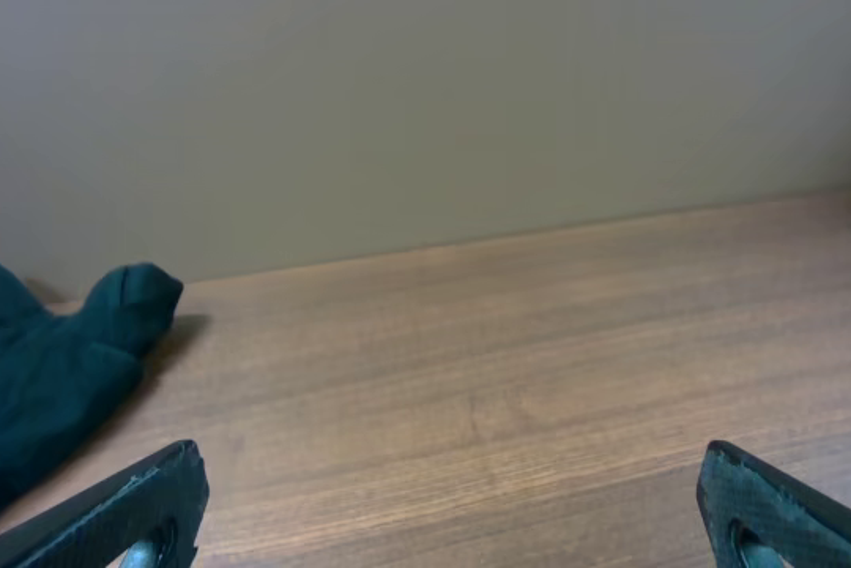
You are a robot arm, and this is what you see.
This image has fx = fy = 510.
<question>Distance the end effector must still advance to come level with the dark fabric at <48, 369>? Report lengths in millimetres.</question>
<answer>About 235 mm.</answer>
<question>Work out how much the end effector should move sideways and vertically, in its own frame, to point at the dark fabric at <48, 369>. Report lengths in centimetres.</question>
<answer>The gripper should go 30.0 cm to the left and 14.7 cm down.</answer>
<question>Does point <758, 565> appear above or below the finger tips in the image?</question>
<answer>In the image, point <758, 565> is below the finger tips.</answer>
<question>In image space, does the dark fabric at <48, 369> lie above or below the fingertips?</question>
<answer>In the camera image, the dark fabric at <48, 369> is above the fingertips.</answer>
